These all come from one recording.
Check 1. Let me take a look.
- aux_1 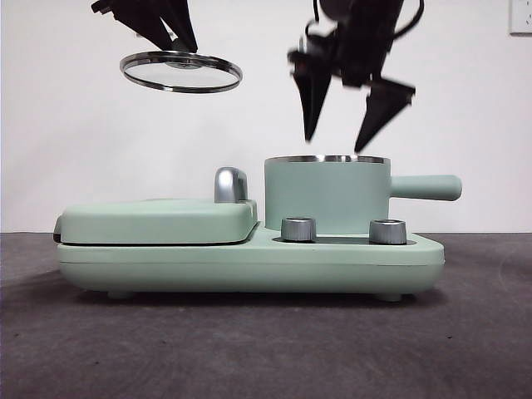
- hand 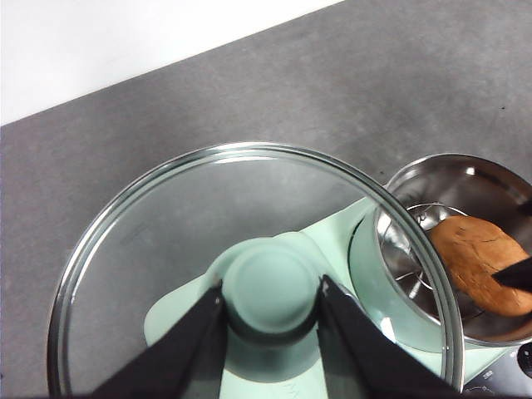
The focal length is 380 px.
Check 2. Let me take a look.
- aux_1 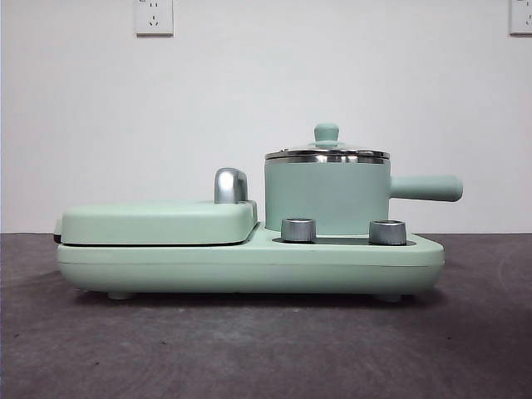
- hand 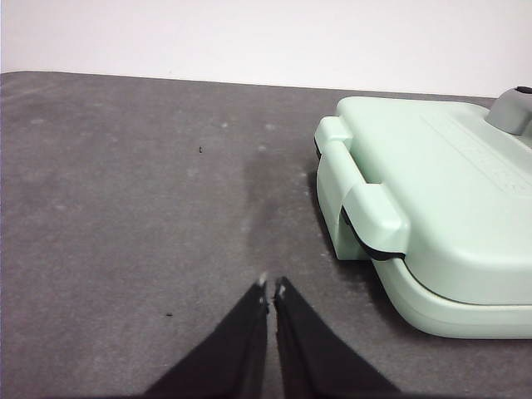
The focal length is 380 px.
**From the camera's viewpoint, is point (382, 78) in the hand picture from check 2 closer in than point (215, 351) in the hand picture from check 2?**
no

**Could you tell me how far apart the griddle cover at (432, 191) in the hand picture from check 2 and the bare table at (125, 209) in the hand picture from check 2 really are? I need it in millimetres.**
about 259 mm

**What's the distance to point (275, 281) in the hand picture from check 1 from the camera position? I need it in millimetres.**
about 112 mm

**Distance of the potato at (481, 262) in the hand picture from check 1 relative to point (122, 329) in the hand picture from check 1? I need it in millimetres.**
about 338 mm

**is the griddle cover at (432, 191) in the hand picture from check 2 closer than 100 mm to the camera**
no

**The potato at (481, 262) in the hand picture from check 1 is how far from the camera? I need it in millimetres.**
about 297 mm

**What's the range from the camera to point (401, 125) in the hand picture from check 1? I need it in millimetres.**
about 513 mm

